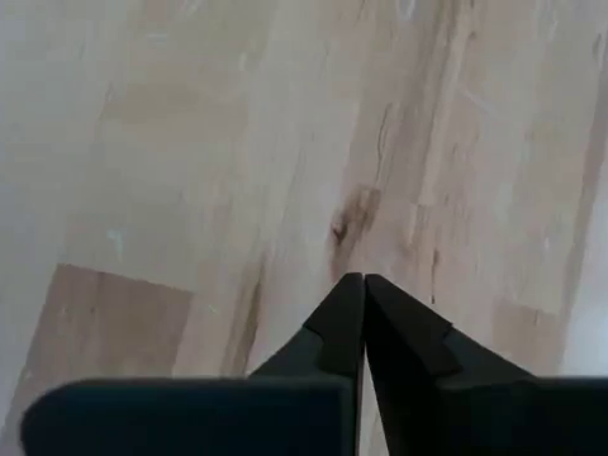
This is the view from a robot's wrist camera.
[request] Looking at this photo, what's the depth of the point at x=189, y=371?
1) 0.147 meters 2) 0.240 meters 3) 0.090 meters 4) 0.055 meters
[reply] 1) 0.147 meters
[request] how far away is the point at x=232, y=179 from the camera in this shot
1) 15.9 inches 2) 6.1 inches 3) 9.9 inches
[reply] 2) 6.1 inches
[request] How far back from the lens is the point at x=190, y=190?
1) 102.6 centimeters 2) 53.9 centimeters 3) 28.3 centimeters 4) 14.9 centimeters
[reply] 4) 14.9 centimeters
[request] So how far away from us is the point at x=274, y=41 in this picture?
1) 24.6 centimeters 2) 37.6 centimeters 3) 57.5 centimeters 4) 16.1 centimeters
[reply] 4) 16.1 centimeters
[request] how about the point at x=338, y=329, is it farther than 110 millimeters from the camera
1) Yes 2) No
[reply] 2) No
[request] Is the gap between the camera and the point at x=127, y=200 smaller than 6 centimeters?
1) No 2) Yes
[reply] 1) No
